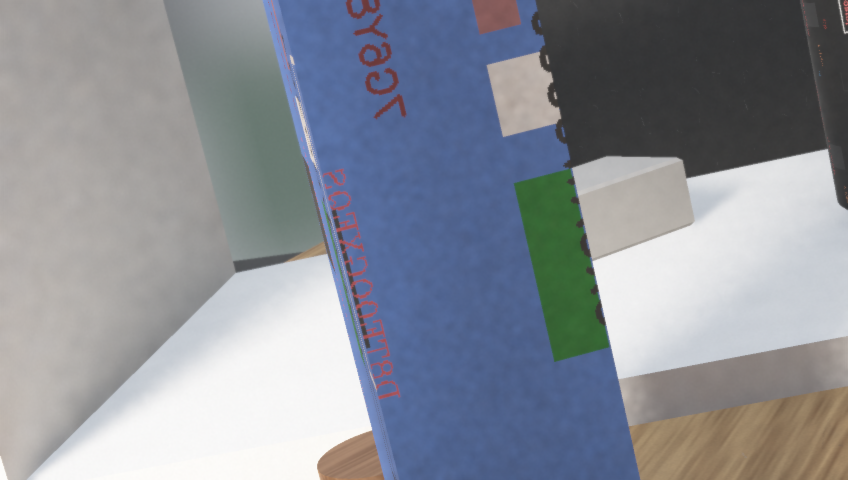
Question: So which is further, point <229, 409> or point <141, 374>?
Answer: point <141, 374>

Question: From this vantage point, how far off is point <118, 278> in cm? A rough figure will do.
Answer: 58 cm

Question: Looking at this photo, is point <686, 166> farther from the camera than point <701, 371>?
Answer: yes

